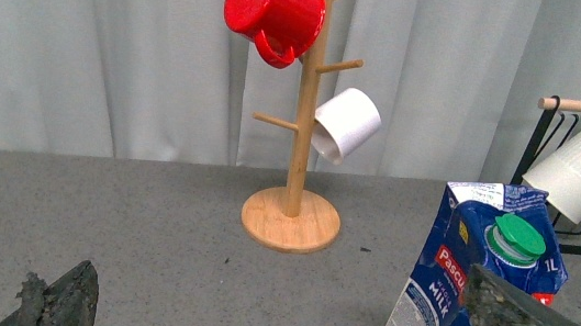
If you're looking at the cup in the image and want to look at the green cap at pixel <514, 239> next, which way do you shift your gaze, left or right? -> right
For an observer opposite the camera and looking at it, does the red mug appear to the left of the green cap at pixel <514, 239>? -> no
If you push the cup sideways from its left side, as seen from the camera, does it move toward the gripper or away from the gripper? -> away from the gripper
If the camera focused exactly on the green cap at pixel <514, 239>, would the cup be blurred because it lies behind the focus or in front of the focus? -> behind the focus
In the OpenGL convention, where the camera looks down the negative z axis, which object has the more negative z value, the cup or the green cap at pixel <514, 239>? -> the cup
